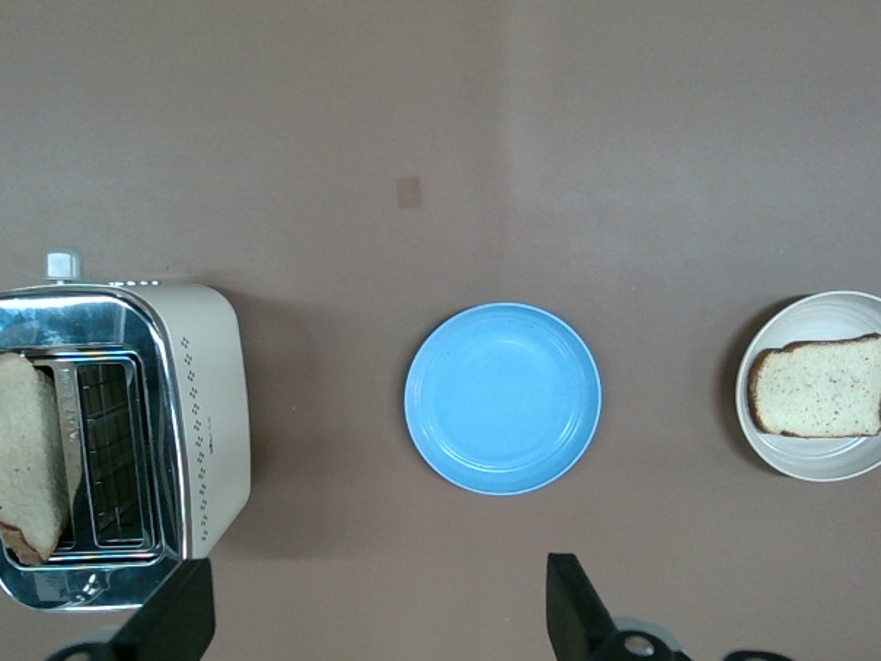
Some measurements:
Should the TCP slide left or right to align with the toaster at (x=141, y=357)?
left

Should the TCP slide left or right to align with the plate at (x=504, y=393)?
right

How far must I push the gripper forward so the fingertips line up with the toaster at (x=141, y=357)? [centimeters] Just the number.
24.1

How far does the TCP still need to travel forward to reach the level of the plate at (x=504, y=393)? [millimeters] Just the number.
421

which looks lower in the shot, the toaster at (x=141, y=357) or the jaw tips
the jaw tips

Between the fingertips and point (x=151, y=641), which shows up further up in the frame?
the fingertips

